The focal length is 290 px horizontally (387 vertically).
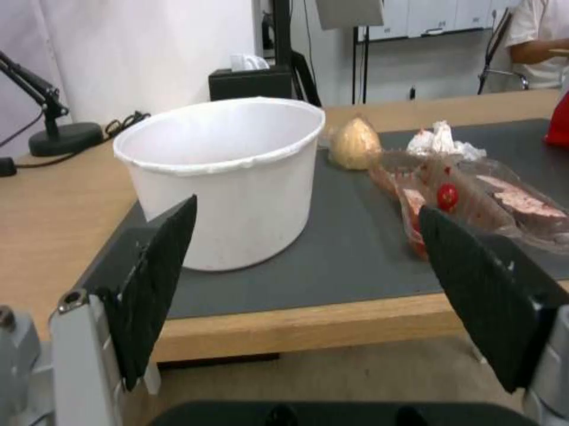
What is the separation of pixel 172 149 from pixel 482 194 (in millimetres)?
374

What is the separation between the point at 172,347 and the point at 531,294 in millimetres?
252

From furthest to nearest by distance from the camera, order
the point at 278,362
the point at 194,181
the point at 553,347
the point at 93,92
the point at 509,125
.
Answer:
the point at 278,362
the point at 93,92
the point at 509,125
the point at 194,181
the point at 553,347

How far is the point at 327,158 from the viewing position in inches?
19.47

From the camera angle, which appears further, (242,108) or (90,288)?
(242,108)

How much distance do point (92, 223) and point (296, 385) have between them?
896 mm

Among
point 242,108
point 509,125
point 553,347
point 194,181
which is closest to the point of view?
point 553,347

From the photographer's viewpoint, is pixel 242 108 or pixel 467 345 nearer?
pixel 242 108

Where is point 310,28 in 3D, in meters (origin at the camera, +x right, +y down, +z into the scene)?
(0.246, -1.315, 2.701)

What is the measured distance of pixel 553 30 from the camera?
169.4 centimetres

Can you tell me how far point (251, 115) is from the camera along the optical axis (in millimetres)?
415

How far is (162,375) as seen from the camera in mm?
1152

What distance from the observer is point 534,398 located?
0.07m

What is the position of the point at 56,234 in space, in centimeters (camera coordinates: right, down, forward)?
(-29.1, 1.9, 36.3)

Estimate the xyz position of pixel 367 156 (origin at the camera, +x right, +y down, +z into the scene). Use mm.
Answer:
(126, -67, 438)

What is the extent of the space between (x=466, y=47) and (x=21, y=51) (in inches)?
132.94

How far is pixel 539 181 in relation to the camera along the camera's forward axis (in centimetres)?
37.9

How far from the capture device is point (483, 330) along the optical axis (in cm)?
9.0

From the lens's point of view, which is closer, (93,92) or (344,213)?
(344,213)

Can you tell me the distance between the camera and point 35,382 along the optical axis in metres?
0.07

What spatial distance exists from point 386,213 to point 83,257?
0.35 m

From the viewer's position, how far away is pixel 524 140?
504 mm

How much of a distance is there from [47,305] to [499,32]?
8.324ft
